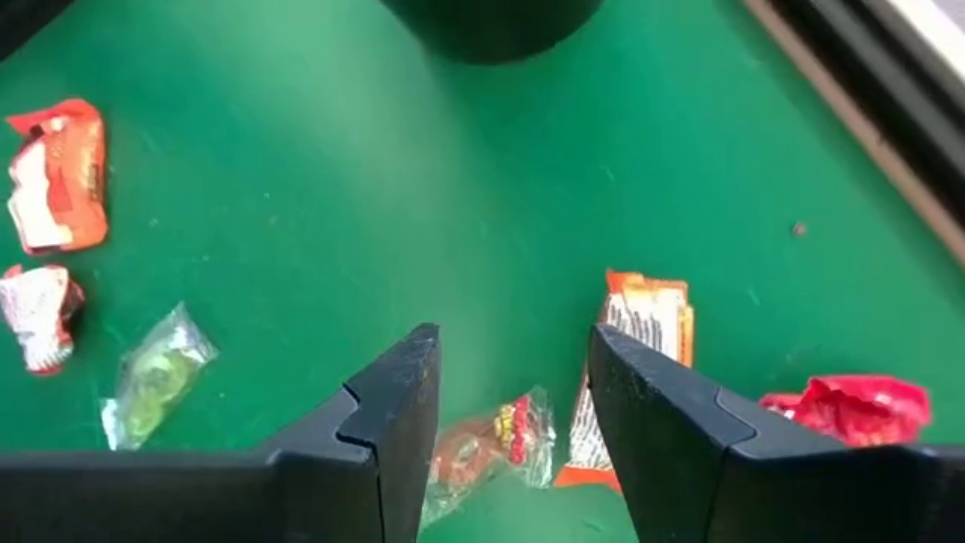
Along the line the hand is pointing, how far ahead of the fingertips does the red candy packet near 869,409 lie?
37 mm
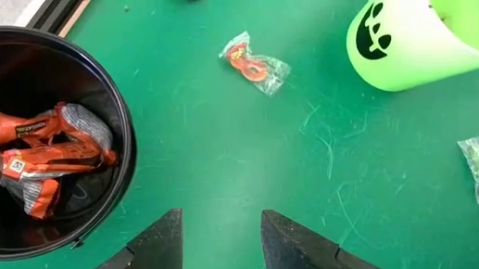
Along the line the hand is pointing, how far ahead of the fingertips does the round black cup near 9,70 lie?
141 mm
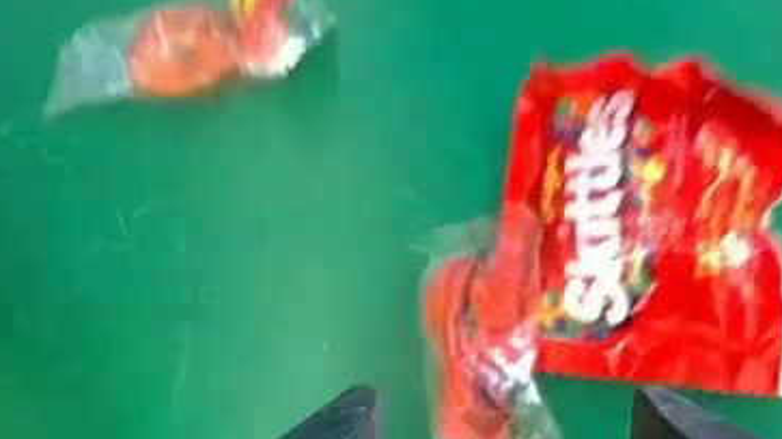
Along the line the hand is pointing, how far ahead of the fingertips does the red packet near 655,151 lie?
70 mm
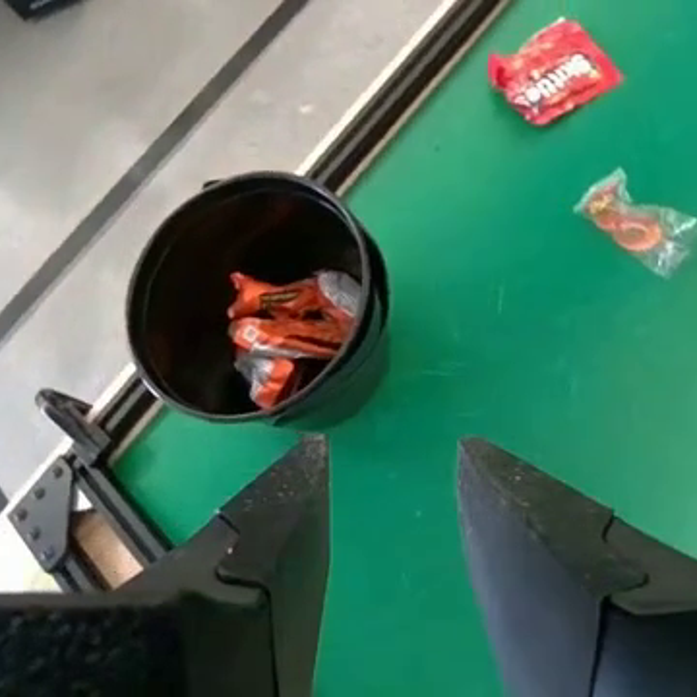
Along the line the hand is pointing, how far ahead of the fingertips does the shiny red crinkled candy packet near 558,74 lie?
387 mm
